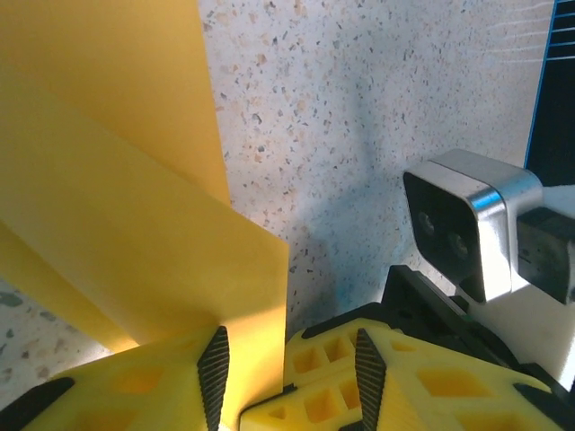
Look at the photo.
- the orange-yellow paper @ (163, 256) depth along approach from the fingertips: 0.8 cm
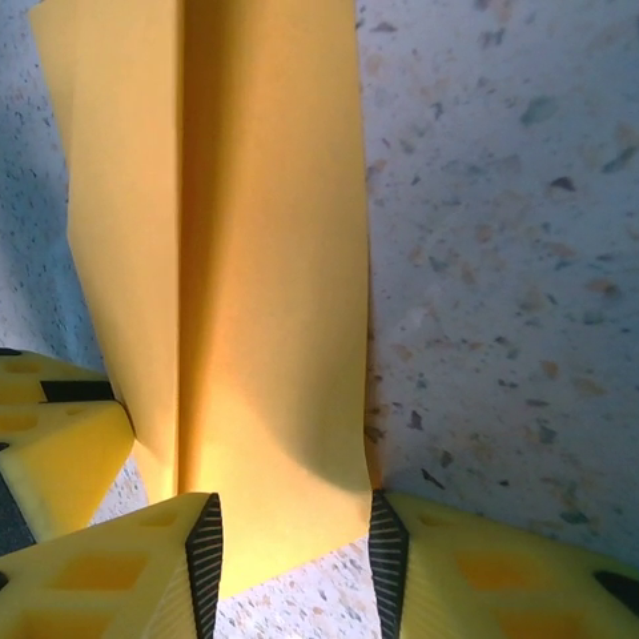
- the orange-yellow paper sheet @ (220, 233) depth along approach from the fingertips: 2.6 cm
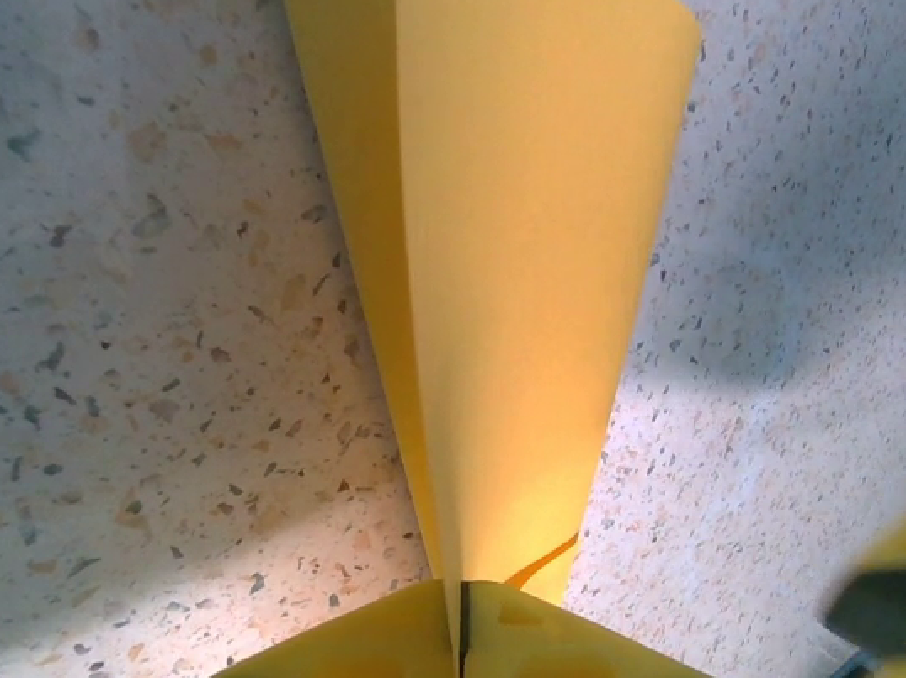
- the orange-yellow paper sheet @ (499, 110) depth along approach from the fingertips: 4.1 cm
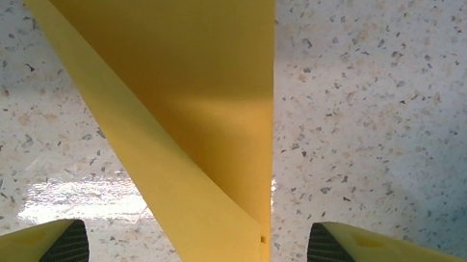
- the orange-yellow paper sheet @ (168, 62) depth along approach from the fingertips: 5.6 cm
